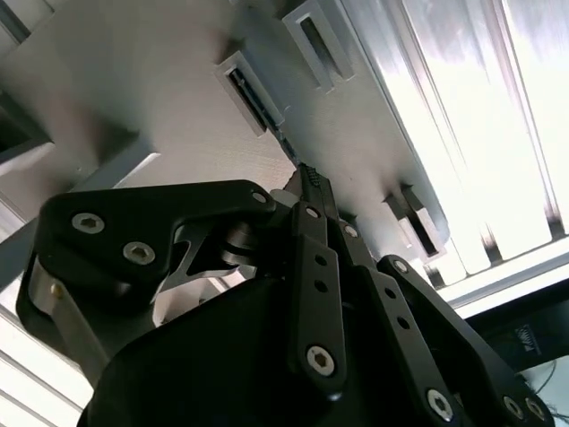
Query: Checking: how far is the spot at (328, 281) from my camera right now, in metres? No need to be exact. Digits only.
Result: 0.09
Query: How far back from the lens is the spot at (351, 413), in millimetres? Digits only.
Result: 66
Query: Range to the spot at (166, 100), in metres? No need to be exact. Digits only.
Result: 0.18
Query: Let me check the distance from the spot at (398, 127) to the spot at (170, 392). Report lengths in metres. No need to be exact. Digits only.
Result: 0.17
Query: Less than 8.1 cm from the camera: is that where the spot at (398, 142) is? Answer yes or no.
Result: no
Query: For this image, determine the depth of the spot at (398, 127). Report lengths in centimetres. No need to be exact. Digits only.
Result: 19
